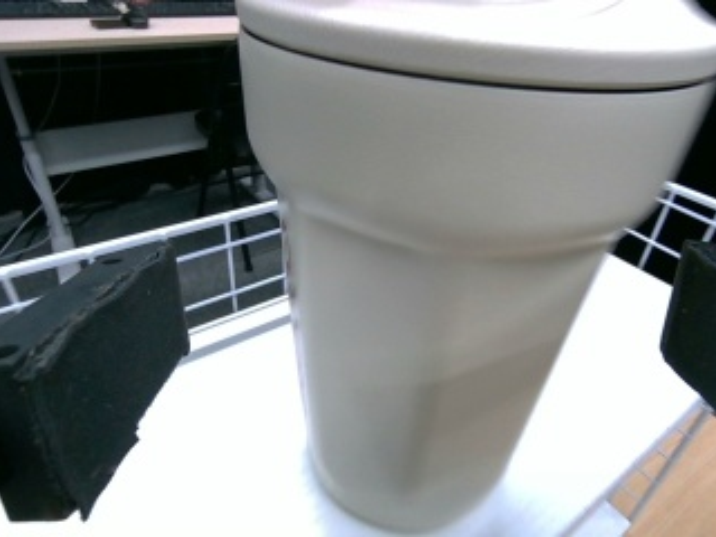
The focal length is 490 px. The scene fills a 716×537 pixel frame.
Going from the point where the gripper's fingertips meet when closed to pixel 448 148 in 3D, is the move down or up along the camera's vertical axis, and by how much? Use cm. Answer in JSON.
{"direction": "up", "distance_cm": 2.0}

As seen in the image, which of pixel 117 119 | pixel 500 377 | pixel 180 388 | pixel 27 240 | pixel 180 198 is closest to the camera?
pixel 500 377

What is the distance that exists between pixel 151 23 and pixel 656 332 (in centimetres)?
177.6

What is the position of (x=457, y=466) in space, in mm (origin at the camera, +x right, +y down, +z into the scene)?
(26, 51, 123)

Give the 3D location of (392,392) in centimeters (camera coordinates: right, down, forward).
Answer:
(0.8, 2.7, 10.6)

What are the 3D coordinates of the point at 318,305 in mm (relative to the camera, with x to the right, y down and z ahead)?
(-8, 8, 106)

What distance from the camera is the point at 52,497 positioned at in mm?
62

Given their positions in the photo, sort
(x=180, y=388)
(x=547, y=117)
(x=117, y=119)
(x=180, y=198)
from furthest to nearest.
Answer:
(x=180, y=198), (x=117, y=119), (x=180, y=388), (x=547, y=117)

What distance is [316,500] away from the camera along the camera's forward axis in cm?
15.6

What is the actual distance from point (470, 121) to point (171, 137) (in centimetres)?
205.7

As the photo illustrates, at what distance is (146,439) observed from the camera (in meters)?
0.174

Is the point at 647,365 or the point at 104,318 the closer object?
the point at 104,318

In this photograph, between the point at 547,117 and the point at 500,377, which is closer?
the point at 547,117

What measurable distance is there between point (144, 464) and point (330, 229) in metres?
0.123

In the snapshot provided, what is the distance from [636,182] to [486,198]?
0.026 metres

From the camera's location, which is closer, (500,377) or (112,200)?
(500,377)

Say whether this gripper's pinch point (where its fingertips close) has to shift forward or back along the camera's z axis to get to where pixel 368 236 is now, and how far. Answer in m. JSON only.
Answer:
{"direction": "back", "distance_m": 0.025}

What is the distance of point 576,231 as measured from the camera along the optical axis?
78 millimetres

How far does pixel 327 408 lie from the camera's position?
125 millimetres

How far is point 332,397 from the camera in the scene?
0.121 meters

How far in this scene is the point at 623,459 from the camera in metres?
0.168

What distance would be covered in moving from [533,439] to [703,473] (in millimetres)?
332

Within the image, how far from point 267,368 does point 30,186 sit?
6.966ft

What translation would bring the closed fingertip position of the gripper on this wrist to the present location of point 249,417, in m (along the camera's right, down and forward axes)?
(-0.057, 0.053, 0.071)

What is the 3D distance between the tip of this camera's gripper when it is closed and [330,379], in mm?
35

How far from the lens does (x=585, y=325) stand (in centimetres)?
23.0

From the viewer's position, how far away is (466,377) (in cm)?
10.1
